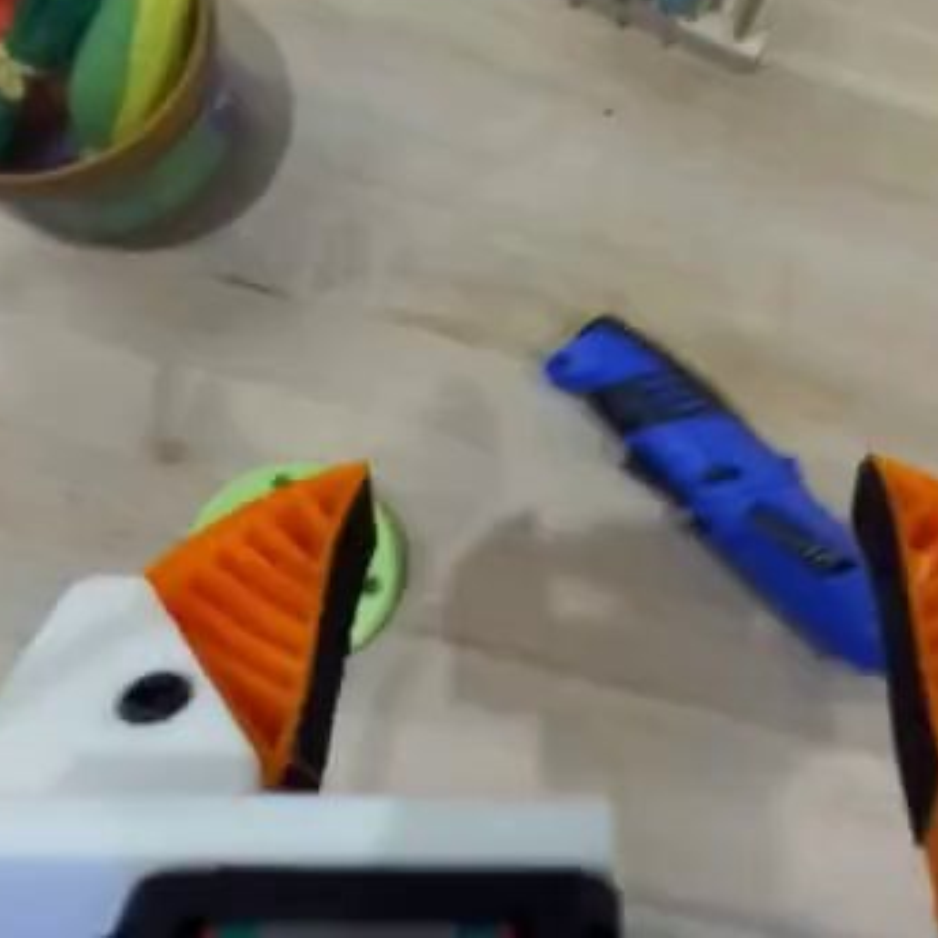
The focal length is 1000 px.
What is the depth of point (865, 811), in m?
0.452
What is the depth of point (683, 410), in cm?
43.5
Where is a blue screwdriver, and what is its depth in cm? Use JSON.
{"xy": [718, 489], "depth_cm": 43.0}
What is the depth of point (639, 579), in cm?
45.9
